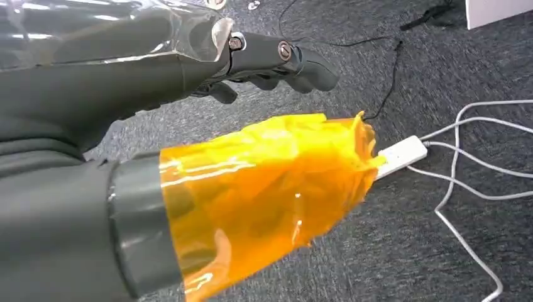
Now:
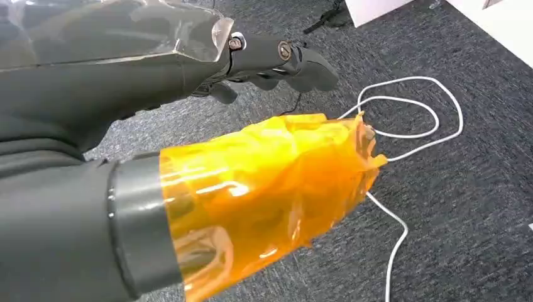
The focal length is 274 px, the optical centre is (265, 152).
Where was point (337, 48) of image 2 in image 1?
[440, 52]
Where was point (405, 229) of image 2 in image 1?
[497, 289]
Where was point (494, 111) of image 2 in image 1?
out of view
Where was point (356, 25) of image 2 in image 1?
[470, 27]
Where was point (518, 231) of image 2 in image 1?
out of view
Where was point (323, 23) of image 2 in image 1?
[426, 20]
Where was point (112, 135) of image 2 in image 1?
[181, 109]
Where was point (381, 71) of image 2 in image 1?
[494, 87]
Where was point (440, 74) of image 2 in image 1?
out of view
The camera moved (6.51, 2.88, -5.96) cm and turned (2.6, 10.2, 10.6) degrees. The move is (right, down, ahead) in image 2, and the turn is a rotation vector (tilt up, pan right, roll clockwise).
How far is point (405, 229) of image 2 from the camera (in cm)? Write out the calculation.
In image 1: (497, 289)
Lens distortion: small
Corrected for the turn = (497, 289) rotated by (-2.6, -10.2, -10.6) degrees = (446, 250)
Parallax in x = 446 - 405 = 41 px
Pixels from centre = 446 - 265 = 181 px
Depth = (focal length · move right - pixels from centre · move ahead) / parallax = (274 · 6.51 - 181 · (-5.96)) / 41 = (1783.74 - (-1078.76)) / 41 = 2862.5 / 41 = 69.8 cm
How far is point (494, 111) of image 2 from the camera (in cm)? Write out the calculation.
In image 1: out of view, so can't triangulate
Depth by eye ≈ 78.9 cm
